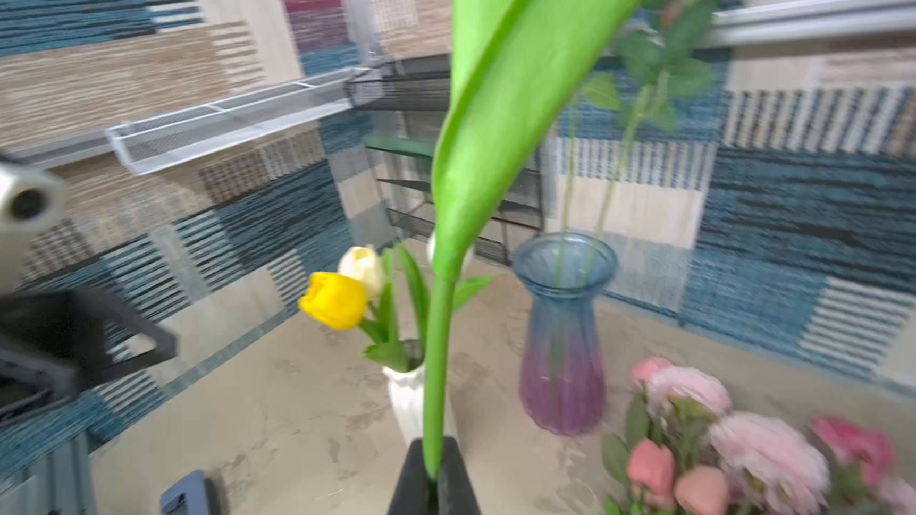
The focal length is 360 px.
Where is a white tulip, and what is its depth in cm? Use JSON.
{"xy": [362, 261], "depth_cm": 26.5}
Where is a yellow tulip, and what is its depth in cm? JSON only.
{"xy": [334, 301], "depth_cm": 23.2}
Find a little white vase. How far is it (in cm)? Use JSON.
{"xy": [404, 381], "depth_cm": 33.9}
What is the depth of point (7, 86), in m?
0.459
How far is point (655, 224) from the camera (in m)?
0.556
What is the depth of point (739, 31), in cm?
37.4
